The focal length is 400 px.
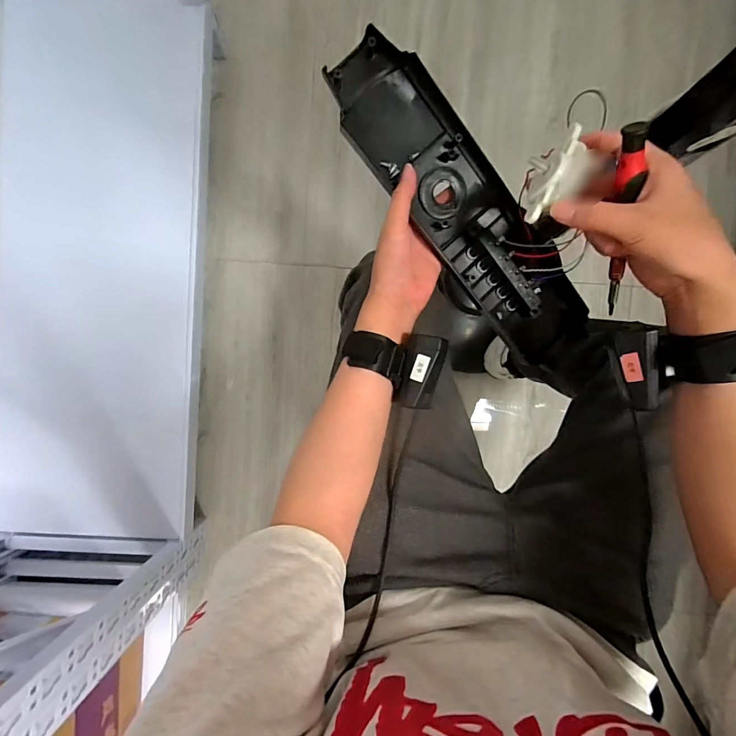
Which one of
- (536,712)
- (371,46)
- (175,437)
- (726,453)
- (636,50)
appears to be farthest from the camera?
(636,50)

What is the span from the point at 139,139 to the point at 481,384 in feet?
3.020

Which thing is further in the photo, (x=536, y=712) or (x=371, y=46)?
(x=371, y=46)

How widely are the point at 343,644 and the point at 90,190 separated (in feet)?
3.102

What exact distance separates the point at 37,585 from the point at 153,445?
0.438 m

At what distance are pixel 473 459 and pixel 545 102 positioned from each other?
3.033 ft

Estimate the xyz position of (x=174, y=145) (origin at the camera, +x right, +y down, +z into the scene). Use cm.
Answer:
(-40.5, -46.2, 87.4)

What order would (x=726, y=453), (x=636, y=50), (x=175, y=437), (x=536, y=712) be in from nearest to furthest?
(x=536, y=712) → (x=726, y=453) → (x=175, y=437) → (x=636, y=50)

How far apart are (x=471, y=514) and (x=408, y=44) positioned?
3.727ft

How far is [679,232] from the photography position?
0.272 m

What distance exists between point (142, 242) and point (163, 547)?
616mm

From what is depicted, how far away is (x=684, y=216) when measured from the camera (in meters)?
0.273

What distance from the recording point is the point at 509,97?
98.1 centimetres

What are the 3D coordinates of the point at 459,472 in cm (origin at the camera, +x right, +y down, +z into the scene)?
(10.2, 11.7, 44.0)

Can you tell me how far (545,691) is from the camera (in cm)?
27.2

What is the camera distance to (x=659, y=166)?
28.4 cm

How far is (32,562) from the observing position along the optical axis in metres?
0.873

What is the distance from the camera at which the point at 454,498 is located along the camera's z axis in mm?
431

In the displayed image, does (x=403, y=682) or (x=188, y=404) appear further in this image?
(x=188, y=404)

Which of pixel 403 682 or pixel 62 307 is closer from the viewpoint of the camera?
pixel 403 682

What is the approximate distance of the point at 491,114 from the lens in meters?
1.016

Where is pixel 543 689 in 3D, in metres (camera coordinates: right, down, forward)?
(0.125, 0.230, 0.274)

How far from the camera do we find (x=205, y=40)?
34.62 inches
